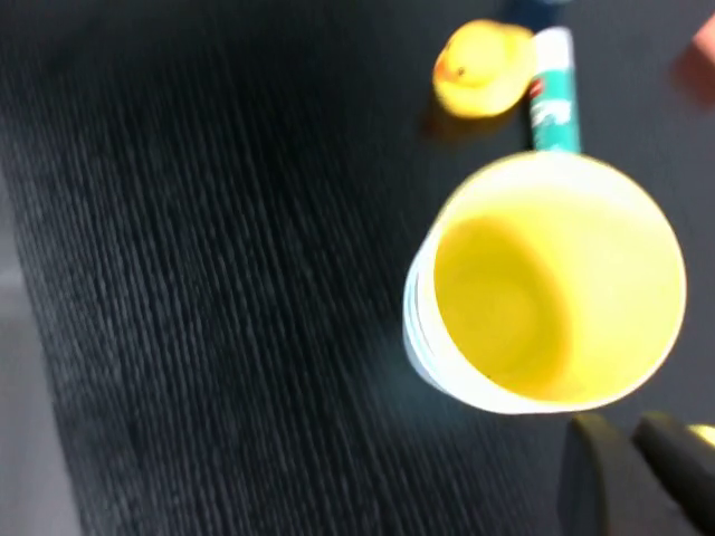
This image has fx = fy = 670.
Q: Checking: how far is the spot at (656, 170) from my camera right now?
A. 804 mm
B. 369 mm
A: B
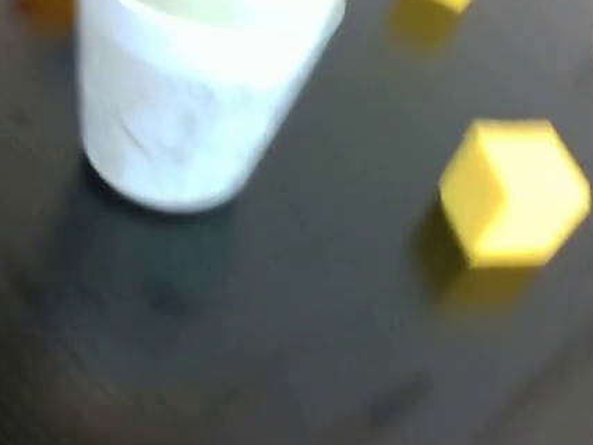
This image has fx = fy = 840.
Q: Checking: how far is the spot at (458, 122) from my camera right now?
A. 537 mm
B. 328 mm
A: B
